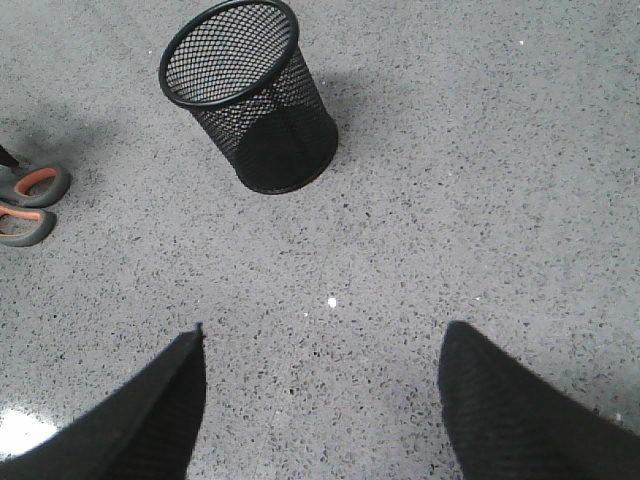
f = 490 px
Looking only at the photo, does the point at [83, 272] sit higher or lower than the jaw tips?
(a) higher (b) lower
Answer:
a
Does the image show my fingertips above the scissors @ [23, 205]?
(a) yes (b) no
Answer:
b
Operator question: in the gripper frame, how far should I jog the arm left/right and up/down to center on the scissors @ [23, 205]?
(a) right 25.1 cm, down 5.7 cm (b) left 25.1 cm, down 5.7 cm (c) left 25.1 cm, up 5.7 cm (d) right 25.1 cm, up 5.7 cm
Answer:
b
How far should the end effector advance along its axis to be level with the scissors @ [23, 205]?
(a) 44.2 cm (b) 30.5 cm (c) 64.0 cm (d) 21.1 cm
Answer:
b
